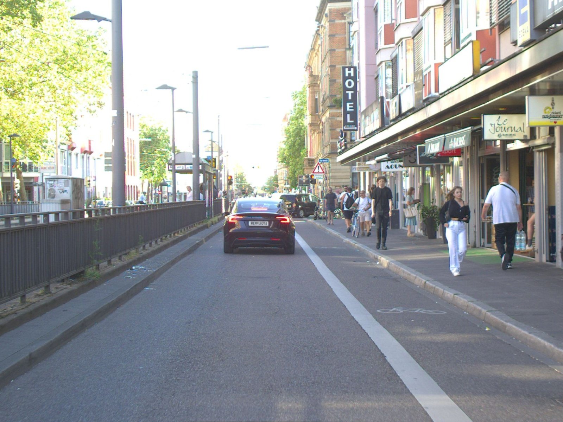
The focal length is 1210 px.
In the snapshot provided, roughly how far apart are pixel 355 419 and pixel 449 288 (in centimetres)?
1189

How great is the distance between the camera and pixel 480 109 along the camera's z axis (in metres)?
24.8

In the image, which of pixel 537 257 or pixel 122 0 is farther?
pixel 122 0

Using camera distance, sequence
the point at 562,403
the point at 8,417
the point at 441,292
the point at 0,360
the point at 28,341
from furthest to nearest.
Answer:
the point at 441,292
the point at 28,341
the point at 0,360
the point at 562,403
the point at 8,417

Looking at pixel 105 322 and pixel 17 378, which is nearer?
pixel 17 378

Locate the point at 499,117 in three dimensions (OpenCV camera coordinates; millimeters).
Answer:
(4709, -1991, 26101)

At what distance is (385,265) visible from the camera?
2936 centimetres

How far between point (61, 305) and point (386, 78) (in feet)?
132

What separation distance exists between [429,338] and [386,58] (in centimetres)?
4018

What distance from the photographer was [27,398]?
9.10 m

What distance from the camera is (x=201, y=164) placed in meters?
52.3

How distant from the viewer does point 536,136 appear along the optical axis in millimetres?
22866

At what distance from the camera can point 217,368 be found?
10986mm

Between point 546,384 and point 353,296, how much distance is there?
32.1ft

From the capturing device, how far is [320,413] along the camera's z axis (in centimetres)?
863

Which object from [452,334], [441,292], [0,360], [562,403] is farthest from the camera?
[441,292]

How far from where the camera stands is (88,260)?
16.5m

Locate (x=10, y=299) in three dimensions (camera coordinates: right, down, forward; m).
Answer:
(-2.64, 0.85, 11.71)

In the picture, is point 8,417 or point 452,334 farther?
point 452,334

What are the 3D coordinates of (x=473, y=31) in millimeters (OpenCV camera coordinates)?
(4529, -4208, 28597)

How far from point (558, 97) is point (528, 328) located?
639cm

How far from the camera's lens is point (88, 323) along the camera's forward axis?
1345 centimetres

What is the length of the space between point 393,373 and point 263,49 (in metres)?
51.4
